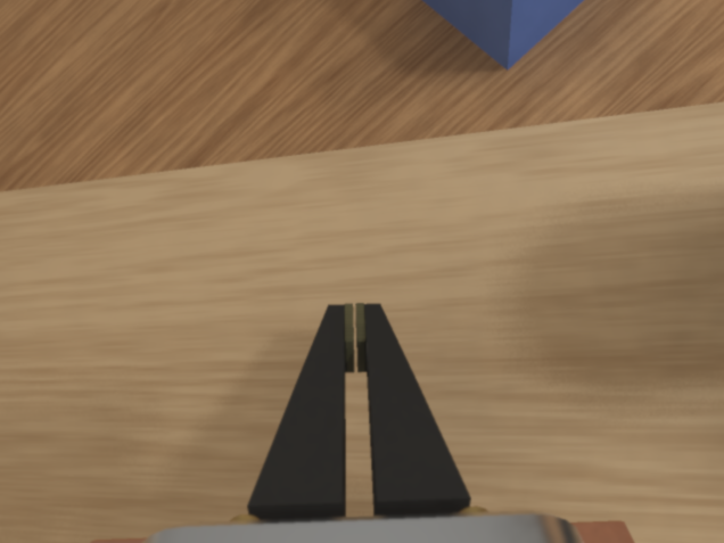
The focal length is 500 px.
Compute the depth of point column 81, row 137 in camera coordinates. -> 22.8 cm or so.
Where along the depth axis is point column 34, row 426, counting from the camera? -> Point column 34, row 426 sits about 20.3 cm away.
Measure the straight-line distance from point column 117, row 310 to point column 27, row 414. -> My estimate is 5.6 cm.
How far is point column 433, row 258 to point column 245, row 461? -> Just about 9.8 cm.
